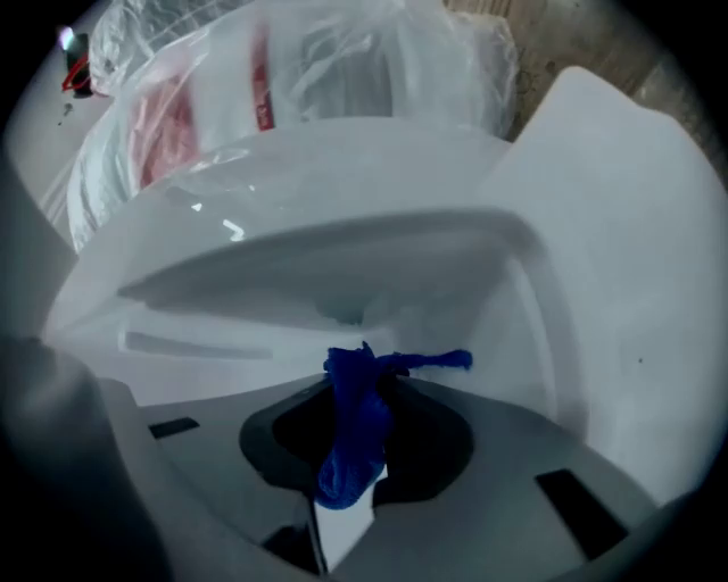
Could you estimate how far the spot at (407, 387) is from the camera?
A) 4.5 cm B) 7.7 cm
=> B
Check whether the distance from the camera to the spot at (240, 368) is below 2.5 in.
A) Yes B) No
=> B
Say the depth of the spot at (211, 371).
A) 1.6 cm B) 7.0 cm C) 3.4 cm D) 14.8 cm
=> D
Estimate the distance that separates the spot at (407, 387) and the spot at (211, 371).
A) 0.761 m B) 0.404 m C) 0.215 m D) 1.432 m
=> C
